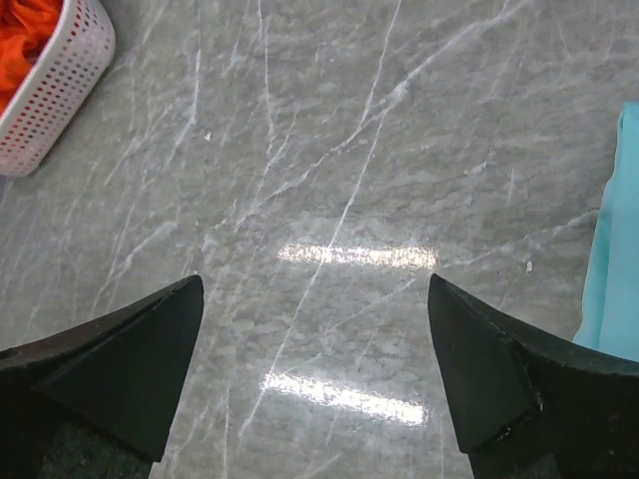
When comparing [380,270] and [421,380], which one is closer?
[421,380]

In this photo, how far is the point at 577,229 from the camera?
0.267 m

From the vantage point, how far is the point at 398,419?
0.303m

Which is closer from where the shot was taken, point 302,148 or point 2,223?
point 302,148

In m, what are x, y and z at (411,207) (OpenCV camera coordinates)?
(0.070, -0.025, 0.327)

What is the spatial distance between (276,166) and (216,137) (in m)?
0.101

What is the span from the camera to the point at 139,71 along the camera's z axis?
0.552 meters

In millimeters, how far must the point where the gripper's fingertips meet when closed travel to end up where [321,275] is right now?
208

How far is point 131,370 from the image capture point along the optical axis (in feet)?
0.315

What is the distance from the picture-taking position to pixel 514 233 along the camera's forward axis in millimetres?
286

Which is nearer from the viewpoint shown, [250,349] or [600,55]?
[600,55]

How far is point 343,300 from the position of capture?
13.45 inches

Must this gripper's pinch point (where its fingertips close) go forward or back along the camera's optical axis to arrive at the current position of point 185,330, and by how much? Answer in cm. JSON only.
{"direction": "back", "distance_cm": 1.8}

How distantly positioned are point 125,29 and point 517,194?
610 mm

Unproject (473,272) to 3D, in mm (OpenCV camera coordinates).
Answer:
(110, 27, 295)

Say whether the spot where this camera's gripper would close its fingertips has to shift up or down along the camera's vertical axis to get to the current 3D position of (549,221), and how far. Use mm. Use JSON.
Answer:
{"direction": "up", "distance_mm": 30}

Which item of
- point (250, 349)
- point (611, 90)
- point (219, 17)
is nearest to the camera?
point (611, 90)

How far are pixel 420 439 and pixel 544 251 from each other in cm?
16.5

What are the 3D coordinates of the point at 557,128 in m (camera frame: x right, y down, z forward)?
(0.168, -0.080, 0.284)

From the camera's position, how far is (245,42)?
458mm

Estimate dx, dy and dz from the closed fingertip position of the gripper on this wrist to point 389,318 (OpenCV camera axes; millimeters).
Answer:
(56, 48, 171)

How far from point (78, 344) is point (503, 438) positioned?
94mm

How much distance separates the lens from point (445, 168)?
318 millimetres

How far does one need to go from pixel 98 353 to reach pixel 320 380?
279 millimetres

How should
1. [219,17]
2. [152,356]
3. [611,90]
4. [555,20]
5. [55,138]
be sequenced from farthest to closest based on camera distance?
[55,138] > [219,17] > [555,20] > [611,90] > [152,356]

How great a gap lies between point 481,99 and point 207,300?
0.327 metres

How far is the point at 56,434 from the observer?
71 mm
